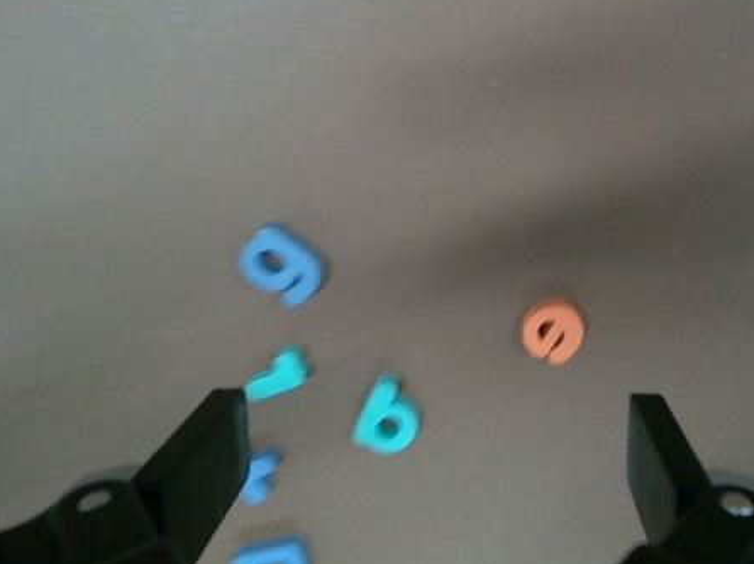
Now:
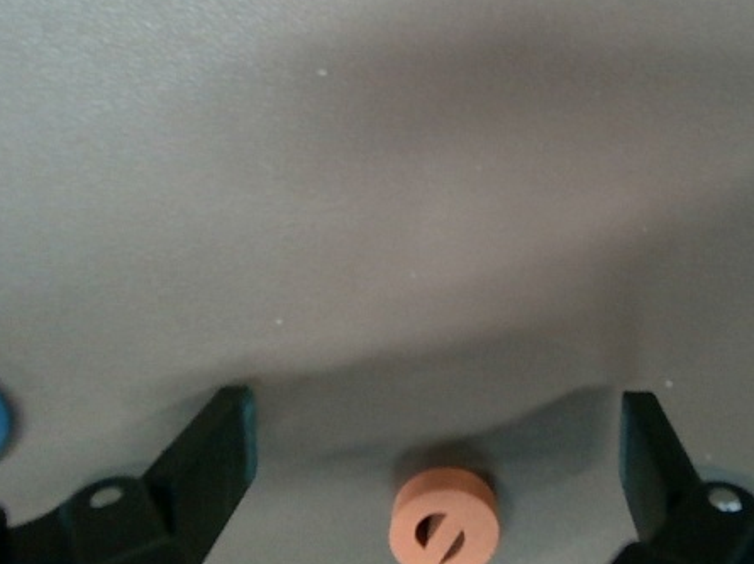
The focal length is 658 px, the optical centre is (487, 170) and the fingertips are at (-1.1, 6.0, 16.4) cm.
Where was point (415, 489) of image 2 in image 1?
[537, 308]
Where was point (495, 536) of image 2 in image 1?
[581, 334]
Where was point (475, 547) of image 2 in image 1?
[570, 341]
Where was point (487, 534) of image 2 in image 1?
[576, 333]
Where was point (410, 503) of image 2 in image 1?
[535, 315]
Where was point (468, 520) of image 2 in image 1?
[566, 324]
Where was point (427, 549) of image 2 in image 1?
[544, 341]
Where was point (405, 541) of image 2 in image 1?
[532, 336]
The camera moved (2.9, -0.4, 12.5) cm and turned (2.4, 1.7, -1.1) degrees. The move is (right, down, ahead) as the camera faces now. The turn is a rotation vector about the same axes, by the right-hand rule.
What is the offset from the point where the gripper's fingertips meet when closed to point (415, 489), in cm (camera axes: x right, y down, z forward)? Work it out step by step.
In image 1: (537, 308)
Lens distortion: small
Corrected for the turn = (537, 308) rotated by (-2.4, -1.7, 1.1) degrees = (515, 338)
Shift in y = 338 - 489 = -151 px
Pixels from centre = 338 - 170 = 168 px
Depth = (focal length * move down - pixels from centre * move ahead) / shift = (658 * (-0.4) - 168 * 12.5) / (-151) = (-263.2 - 2100) / (-151) = -2363.2 / (-151) = 15.7 cm
Right of the camera = (x - centre x) * depth / focal length = (415 - 487) * 15.7 / 658 = -1.7 cm
Down from the camera = (y - centre y) * depth / focal length = (489 - 170) * 15.7 / 658 = 7.6 cm
Offset = (right, down, depth) - fingertips = (-1.7, 7.6, 15.7) - (-1.1, 6.0, 16.4) = (-0.6, 1.6, -0.7) cm
Between the fingers? maybe
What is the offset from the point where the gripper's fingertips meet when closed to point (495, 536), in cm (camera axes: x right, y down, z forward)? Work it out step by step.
In image 1: (581, 334)
Lens distortion: small
Corrected for the turn = (581, 334) rotated by (-2.4, -1.7, 1.1) degrees = (559, 365)
Shift in y = 365 - 536 = -171 px
Pixels from centre = 365 - 170 = 195 px
Depth = (focal length * move down - pixels from centre * move ahead) / shift = (658 * (-0.4) - 195 * 12.5) / (-171) = (-263.2 - 2437.5) / (-171) = -2700.7 / (-171) = 15.8 cm
Right of the camera = (x - centre x) * depth / focal length = (495 - 487) * 15.8 / 658 = 0.2 cm
Down from the camera = (y - centre y) * depth / focal length = (536 - 170) * 15.8 / 658 = 8.8 cm
Offset = (right, down, depth) - fingertips = (0.2, 8.8, 15.8) - (-1.1, 6.0, 16.4) = (1.3, 2.8, -0.6) cm
Between the fingers? no
